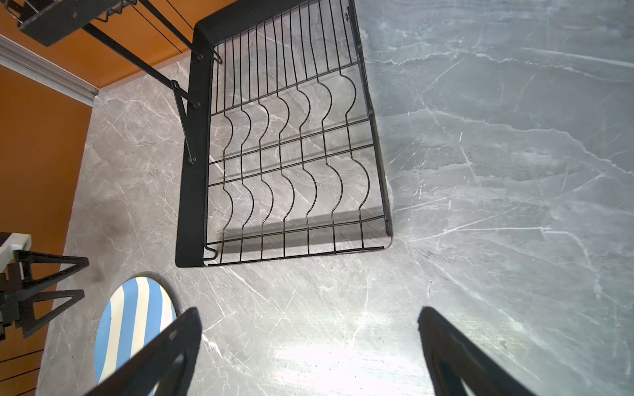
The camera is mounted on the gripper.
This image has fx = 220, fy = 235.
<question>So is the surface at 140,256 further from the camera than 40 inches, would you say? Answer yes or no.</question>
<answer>no</answer>
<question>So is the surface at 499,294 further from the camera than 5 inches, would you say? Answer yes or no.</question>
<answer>yes</answer>
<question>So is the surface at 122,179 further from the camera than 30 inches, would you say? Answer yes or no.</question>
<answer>no</answer>
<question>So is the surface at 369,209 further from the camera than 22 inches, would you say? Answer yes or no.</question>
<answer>no</answer>
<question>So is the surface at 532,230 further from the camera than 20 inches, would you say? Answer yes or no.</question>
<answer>no</answer>
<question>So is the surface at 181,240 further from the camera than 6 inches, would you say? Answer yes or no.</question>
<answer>yes</answer>
